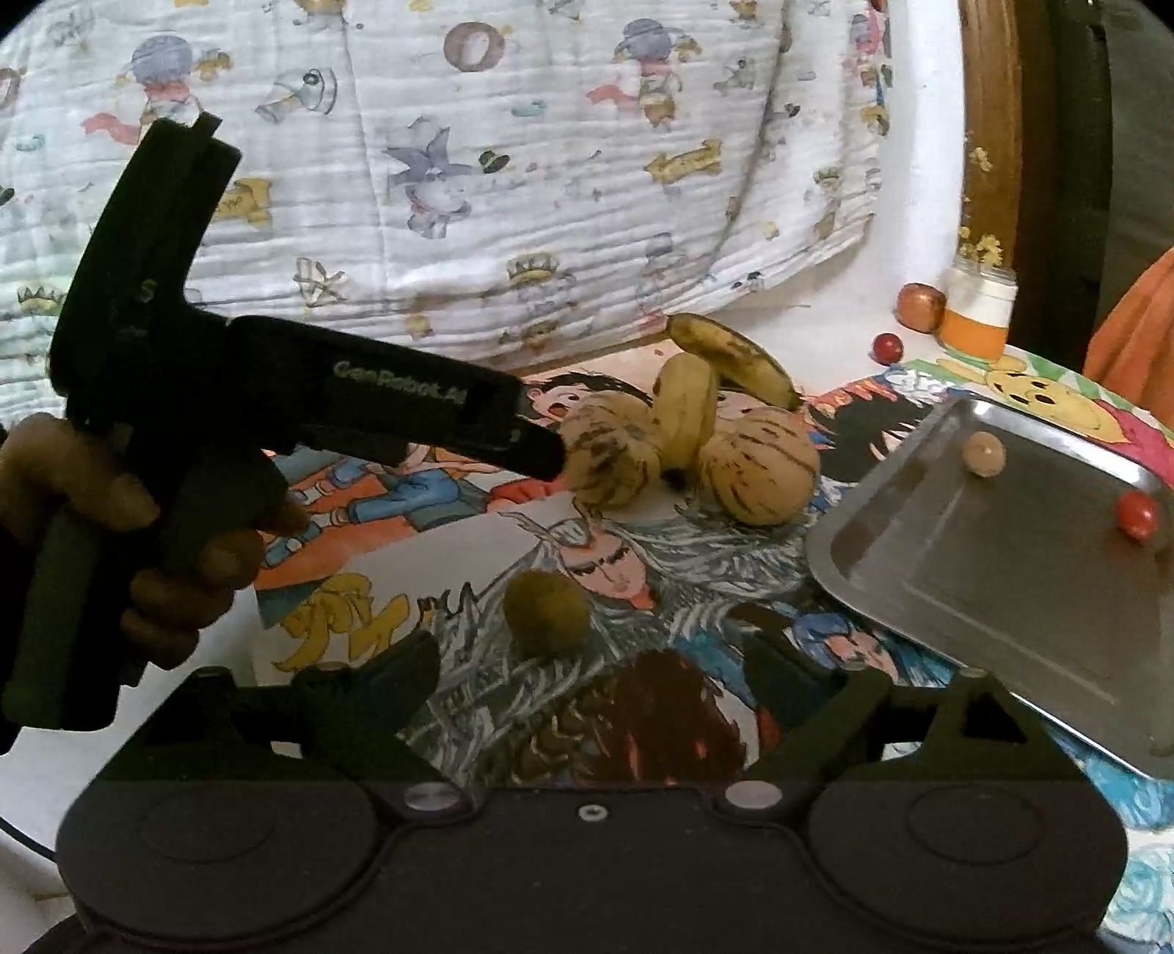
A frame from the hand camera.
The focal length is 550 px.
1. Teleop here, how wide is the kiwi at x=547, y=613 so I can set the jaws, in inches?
1.1 in wide.
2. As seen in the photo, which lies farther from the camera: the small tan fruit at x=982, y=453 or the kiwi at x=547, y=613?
It would be the small tan fruit.
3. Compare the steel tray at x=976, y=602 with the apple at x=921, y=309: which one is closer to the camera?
the steel tray
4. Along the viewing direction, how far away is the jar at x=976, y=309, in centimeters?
Somewhere near 45.4 cm.
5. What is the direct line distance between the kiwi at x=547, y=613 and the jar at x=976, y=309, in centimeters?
About 56.6 cm apart.
